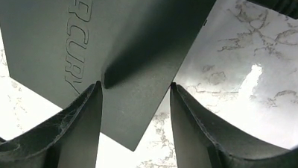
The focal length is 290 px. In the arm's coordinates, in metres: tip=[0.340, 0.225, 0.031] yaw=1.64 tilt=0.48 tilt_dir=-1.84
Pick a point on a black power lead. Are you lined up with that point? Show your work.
Black power lead: at (274, 5)
Going straight down, the gripper lands at: (134, 91)
Offset right in the image ≈ 0.049 m
Offset up in the image ≈ 0.063 m
Image right, in the arm's axes = (cos(yaw), sin(yaw)) = (cos(1.64), sin(1.64)) = (-0.069, 0.998)
Image up, in the arm's axes = (-sin(yaw), cos(yaw)) = (-0.998, -0.069)
Move = offset right × image right + offset up × image up = 0.049 × (-0.069, 0.998) + 0.063 × (-0.998, -0.069) = (-0.066, 0.045) m
Goal = tip + move = (0.340, 0.225) + (-0.066, 0.045) = (0.274, 0.270) m
Length of the move = √((-0.066)² + 0.045²) = 0.080 m
Lined up (within 0.02 m)? 0.080 ≥ 0.02, so no
